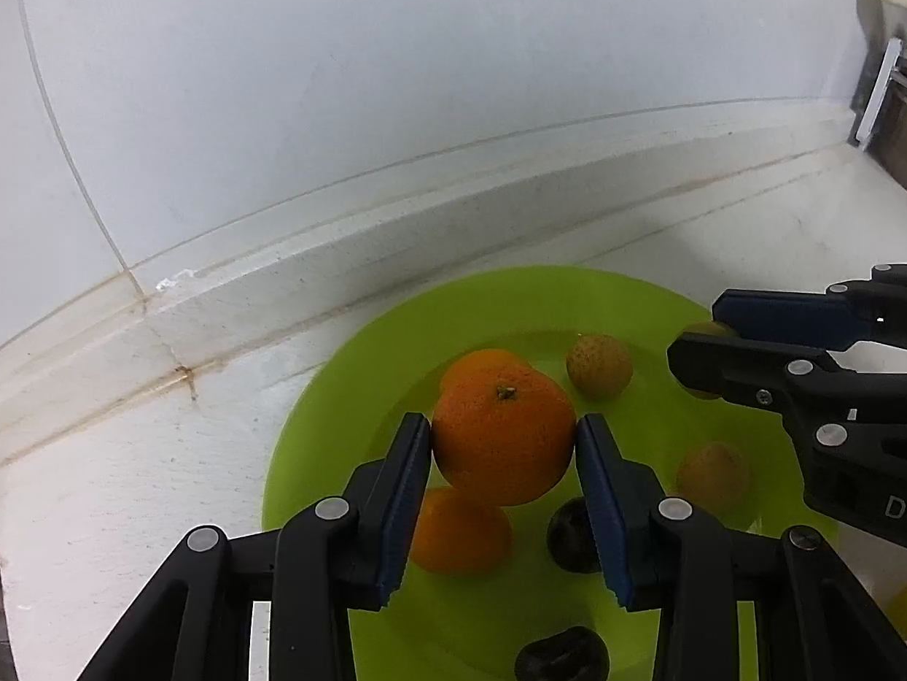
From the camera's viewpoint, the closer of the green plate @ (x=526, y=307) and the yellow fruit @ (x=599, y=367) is the yellow fruit.
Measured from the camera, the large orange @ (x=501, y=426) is 10.8 centimeters away.
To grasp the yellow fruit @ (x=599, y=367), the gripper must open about 2.7 centimeters.
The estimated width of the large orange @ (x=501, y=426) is 3.7 centimeters.
